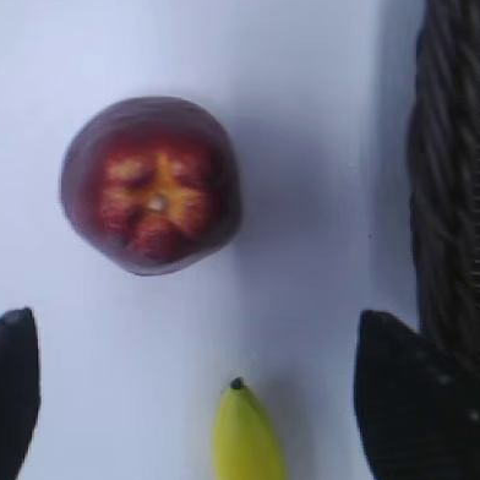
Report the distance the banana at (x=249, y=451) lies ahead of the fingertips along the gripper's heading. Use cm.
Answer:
9.5 cm
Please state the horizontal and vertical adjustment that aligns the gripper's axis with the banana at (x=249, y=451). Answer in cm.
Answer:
right 2.4 cm, then down 11.3 cm
